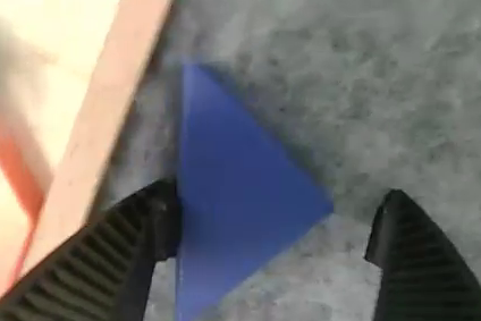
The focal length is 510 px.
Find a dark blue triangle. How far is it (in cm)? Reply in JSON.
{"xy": [250, 203], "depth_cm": 11.3}
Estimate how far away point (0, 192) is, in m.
0.111
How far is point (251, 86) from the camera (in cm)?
11.5
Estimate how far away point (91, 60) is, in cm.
11.1
